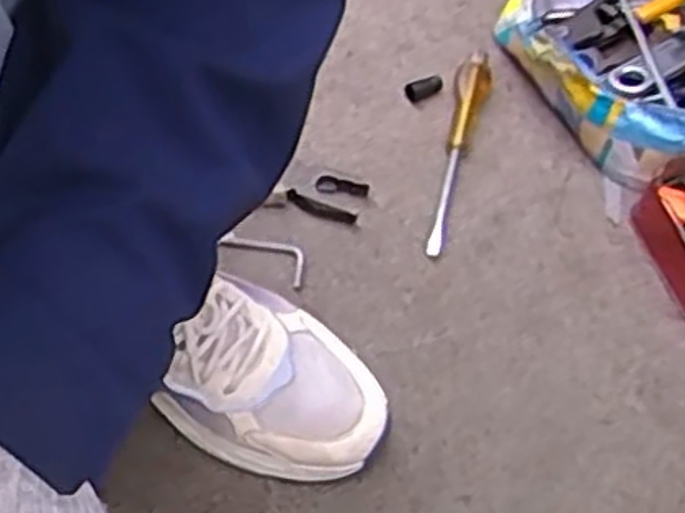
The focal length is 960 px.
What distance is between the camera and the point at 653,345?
2.126ft

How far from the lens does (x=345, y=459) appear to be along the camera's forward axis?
552 mm

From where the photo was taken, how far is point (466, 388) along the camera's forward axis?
0.612 meters

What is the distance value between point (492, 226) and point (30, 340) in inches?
18.70

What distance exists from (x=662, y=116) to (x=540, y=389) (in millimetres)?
217

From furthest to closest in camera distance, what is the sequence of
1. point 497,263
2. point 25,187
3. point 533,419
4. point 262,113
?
1. point 497,263
2. point 533,419
3. point 262,113
4. point 25,187

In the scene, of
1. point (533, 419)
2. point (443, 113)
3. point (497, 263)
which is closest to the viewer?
point (533, 419)

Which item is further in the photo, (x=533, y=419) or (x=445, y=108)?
(x=445, y=108)

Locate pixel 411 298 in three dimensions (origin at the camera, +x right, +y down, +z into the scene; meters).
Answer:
(0.045, 0.029, 0.656)

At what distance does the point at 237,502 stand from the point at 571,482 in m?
0.197

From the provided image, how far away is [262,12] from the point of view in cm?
30.5

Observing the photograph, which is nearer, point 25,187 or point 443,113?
point 25,187

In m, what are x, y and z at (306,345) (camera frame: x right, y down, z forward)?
(-0.022, 0.053, 0.571)

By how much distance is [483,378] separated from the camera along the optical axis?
24.35 inches

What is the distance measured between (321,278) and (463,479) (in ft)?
0.539

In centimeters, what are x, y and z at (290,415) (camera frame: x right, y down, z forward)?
(-3.1, 9.2, 54.6)

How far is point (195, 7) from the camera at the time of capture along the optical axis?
293 mm

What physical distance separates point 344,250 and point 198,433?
181 mm

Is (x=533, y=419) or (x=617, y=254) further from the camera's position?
(x=617, y=254)

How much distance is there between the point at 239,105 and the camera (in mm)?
307

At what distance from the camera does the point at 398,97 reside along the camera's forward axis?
0.775 m

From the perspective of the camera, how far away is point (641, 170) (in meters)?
0.697

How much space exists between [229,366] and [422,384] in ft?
0.460
